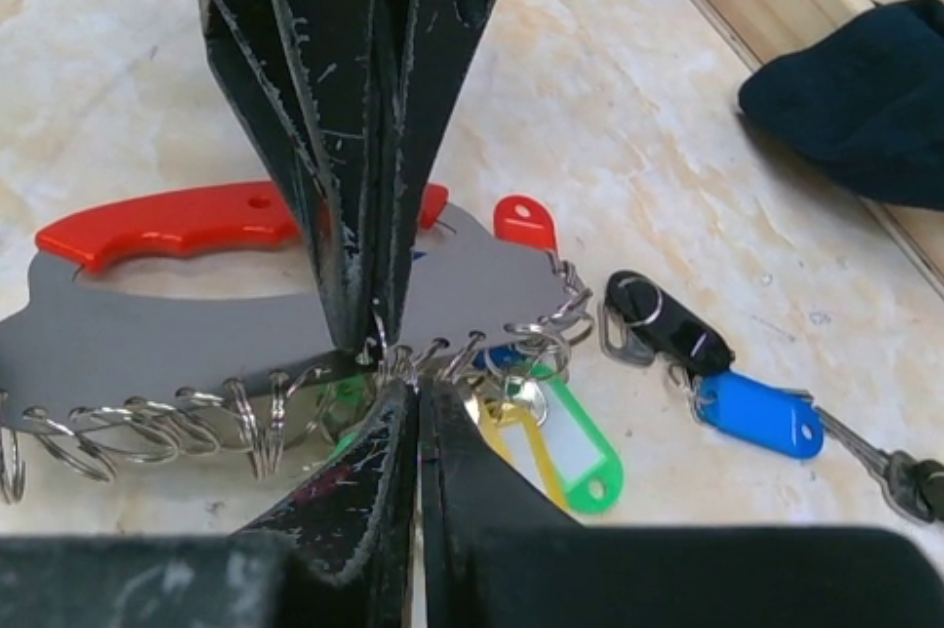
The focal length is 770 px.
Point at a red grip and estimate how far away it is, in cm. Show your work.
Location: (174, 219)
Edges: (162, 194), (171, 255)
Size in the image = √((171 - 162)² + (255 - 194)²) = 62 px
True size ≈ 1.7 cm
Distance = focal length × true size / size in the image = 770 × 1.7 / 62 = 21.1 cm
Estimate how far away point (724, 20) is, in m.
0.366
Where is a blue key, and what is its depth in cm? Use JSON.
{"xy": [757, 414], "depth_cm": 25.1}
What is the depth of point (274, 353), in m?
0.165
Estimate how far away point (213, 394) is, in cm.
15.7
